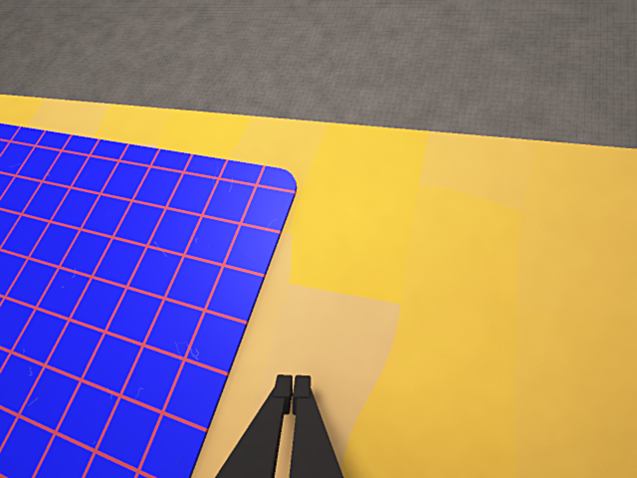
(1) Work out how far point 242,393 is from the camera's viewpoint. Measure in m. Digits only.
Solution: 0.188
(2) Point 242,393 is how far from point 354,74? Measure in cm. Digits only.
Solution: 112.4
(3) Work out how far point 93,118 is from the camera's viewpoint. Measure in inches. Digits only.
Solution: 11.4
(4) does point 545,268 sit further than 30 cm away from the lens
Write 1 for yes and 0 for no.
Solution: 0
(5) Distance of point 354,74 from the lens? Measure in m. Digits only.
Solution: 1.157
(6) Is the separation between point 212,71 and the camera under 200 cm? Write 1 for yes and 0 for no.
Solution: 1
